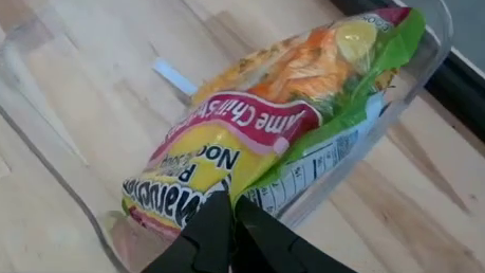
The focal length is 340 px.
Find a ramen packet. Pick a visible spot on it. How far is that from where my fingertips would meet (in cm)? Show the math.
Where the fingertips would meet: at (231, 207), depth ≈ 10.9 cm
Ramen packet: at (290, 106), depth ≈ 11.8 cm
Ahead = object depth - fingertip depth = 11.8 - 10.9 = 0.9 cm
Right of the fingertips ≈ 2.1 cm
Down from the fingertips ≈ -3.3 cm
Distance = √(ahead² + right² + down²) = √(0.9² + 2.1² + (-3.3)²) = 4.0 cm
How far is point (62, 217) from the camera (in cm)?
22.0
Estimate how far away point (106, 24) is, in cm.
26.9
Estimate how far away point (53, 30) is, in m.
0.269
